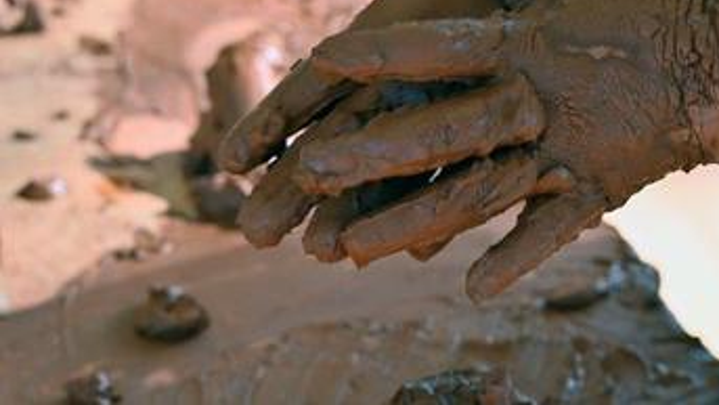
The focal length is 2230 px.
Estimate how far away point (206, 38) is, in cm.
118.5
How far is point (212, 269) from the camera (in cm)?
92.8
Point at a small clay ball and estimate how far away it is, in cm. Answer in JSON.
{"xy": [170, 315], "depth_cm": 87.2}
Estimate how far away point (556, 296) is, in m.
0.90
